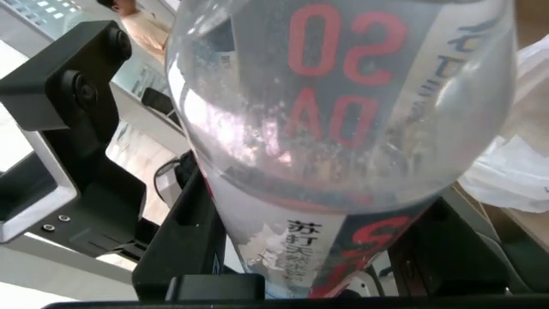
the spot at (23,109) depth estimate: 13 cm
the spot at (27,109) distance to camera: 13 cm
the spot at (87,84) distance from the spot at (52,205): 11 cm
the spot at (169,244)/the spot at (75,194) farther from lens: The spot at (75,194)
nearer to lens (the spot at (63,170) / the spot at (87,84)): The spot at (87,84)
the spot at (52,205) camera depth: 20 cm
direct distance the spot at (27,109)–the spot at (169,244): 11 cm
